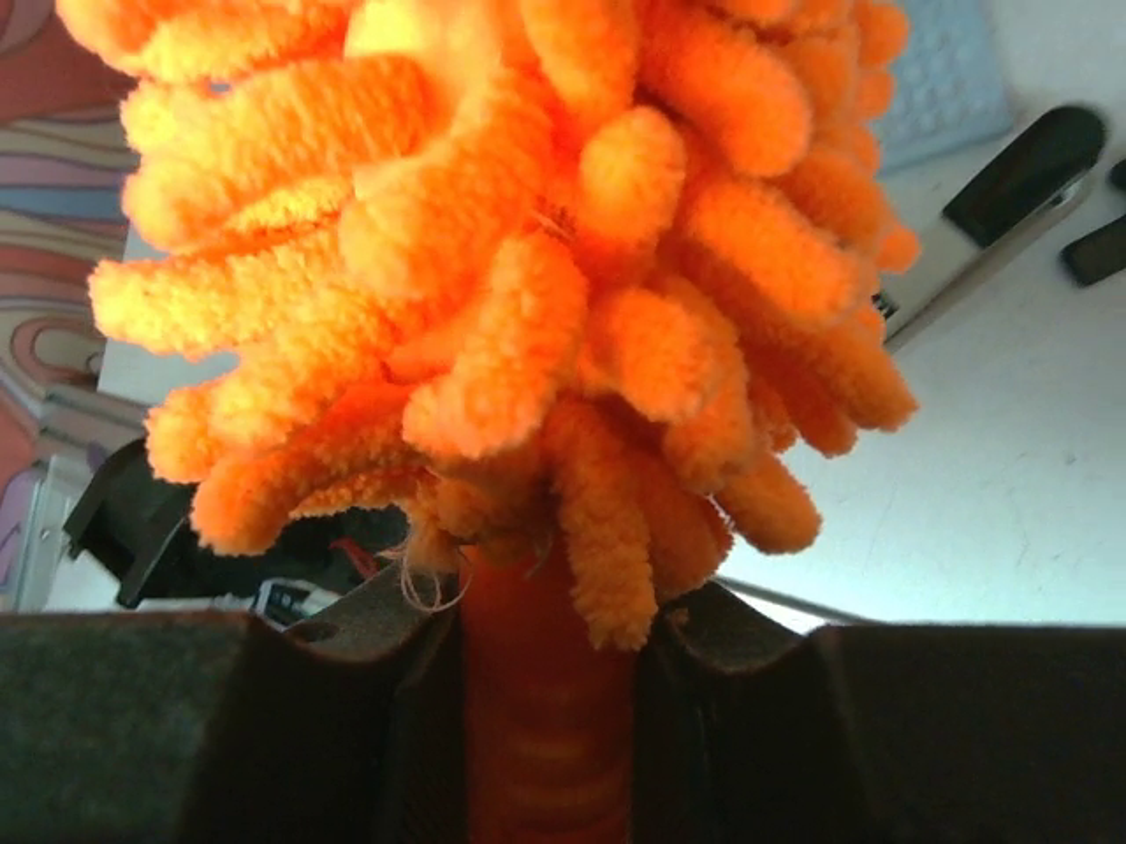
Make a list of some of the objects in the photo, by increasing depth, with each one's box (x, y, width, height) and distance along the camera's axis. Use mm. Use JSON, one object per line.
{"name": "black plastic part", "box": [943, 106, 164, 144], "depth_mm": 275}
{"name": "black stapler", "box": [874, 104, 233, 235], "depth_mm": 280}
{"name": "black plastic part", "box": [1061, 215, 65, 72], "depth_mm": 315}
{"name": "light blue keyboard", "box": [873, 0, 140, 174], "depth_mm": 333}
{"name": "black plastic part", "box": [63, 440, 343, 168], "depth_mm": 349}

